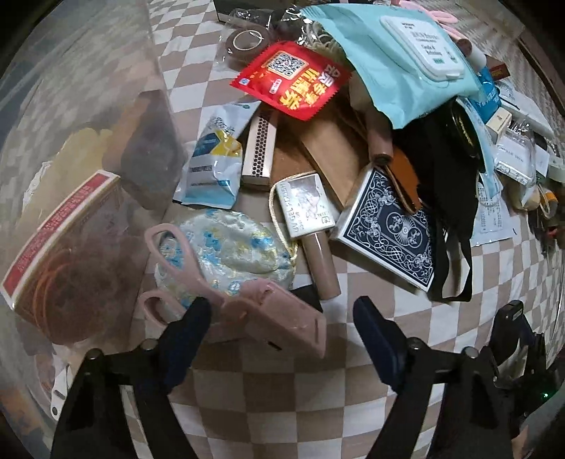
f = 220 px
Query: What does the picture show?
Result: A black gripper reaches over a checkered cloth cluttered with small items, including pink-handled scissors, a deck of cards, packets and a pack of wipes.
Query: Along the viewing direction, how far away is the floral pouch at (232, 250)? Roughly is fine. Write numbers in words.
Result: Thirteen centimetres.
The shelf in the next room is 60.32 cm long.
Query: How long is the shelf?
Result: 60.32 cm
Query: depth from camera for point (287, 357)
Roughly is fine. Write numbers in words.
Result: Fourteen centimetres.
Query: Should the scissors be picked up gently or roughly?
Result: Gently
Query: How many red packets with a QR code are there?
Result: Just one
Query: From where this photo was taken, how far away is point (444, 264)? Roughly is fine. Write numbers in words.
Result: Thirteen centimetres.
